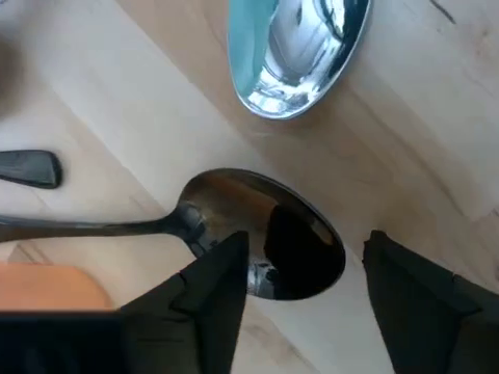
- How far is the dark spoon located at (x=270, y=244) from the end of the gripper fingers, in millimeters? Reply in plain English.
- The gap is 13 mm.
